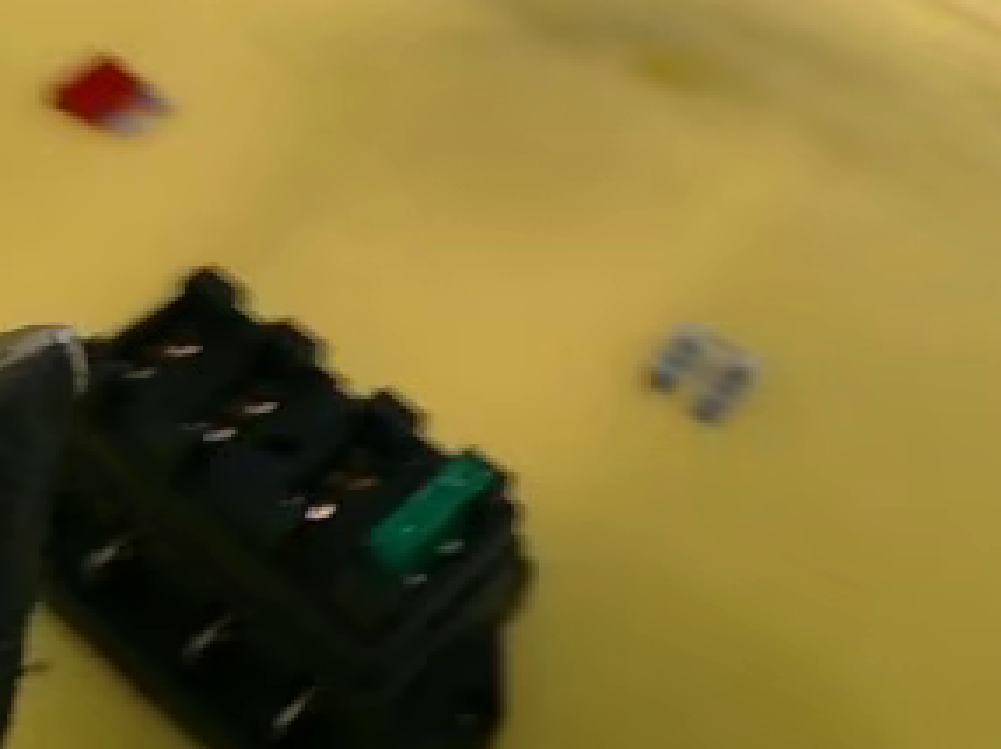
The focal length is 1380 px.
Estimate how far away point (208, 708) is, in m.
0.17
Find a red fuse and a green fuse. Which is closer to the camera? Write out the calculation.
Red fuse: at (106, 96), depth ≈ 27.6 cm
Green fuse: at (428, 516), depth ≈ 17.2 cm
Compare the depths: 17.2 < 27.6
Answer: green fuse
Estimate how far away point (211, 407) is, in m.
0.18
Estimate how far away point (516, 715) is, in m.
0.19
